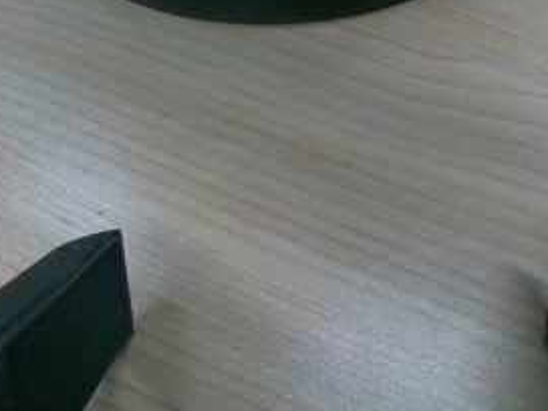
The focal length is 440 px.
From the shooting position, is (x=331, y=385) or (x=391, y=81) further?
(x=391, y=81)

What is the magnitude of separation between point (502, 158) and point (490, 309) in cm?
4.1

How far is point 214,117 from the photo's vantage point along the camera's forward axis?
0.401 ft

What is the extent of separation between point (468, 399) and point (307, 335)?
0.035 metres

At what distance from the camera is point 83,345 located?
0.219ft

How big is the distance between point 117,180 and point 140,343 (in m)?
0.043

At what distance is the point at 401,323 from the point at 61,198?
8.8cm

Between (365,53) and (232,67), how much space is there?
4.0 cm

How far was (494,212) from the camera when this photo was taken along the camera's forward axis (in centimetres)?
10.4

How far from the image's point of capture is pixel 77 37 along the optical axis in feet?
0.462

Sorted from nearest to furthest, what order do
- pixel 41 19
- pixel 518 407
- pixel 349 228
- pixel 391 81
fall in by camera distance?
pixel 518 407 → pixel 349 228 → pixel 391 81 → pixel 41 19

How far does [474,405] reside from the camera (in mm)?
85

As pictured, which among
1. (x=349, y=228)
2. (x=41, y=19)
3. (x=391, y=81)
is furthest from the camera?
(x=41, y=19)

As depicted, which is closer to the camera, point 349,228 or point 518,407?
point 518,407

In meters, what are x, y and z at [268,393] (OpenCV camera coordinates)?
(-0.001, 0.038, 0.088)

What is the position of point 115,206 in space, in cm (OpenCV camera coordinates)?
(-3.9, 0.0, 11.1)

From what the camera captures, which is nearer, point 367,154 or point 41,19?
point 367,154

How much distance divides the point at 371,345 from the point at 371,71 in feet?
0.257

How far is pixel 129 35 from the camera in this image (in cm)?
14.0

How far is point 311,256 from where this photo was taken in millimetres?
102

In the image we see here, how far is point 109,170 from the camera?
0.380ft

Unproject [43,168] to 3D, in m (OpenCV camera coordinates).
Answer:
(-0.060, -0.010, 0.117)

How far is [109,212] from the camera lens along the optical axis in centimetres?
11.0
